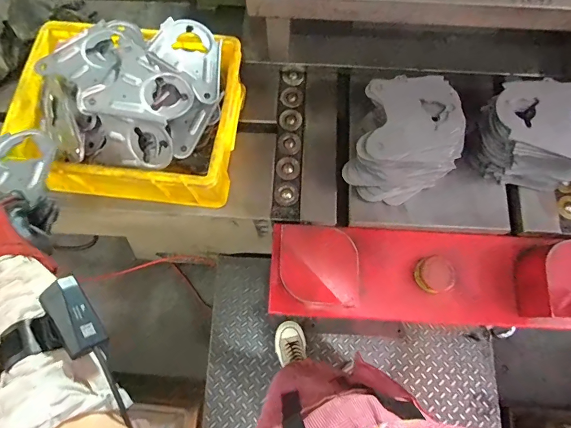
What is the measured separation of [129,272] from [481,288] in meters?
1.567

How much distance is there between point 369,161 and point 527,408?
148.2cm

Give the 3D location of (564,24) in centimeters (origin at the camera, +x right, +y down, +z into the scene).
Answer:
(46.1, -31.3, 62.3)

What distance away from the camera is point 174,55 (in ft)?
1.936

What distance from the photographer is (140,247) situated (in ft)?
5.203

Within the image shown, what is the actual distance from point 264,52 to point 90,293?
55.74 inches

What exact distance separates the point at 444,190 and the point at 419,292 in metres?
0.183

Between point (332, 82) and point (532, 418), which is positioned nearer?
point (332, 82)

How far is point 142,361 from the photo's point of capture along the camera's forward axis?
1.699m

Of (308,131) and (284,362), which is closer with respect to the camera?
(308,131)

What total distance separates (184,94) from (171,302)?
1465 mm

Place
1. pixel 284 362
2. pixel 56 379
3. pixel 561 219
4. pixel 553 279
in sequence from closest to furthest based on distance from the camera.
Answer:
pixel 56 379
pixel 553 279
pixel 561 219
pixel 284 362

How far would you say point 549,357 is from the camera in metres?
1.719

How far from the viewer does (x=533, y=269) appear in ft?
2.155

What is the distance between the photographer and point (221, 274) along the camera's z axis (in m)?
1.447

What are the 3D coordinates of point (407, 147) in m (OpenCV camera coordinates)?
(0.186, -0.101, 0.576)

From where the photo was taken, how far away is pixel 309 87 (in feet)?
2.462

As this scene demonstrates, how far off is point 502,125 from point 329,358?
1056 mm

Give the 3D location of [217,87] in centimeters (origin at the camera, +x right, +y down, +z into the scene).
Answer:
(-10.6, -19.7, 58.9)

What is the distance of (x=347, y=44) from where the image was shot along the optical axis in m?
0.846

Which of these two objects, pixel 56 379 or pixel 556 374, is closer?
pixel 56 379

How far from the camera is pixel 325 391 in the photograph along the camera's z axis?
65.5 cm

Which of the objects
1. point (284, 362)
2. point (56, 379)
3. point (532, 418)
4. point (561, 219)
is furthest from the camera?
point (532, 418)
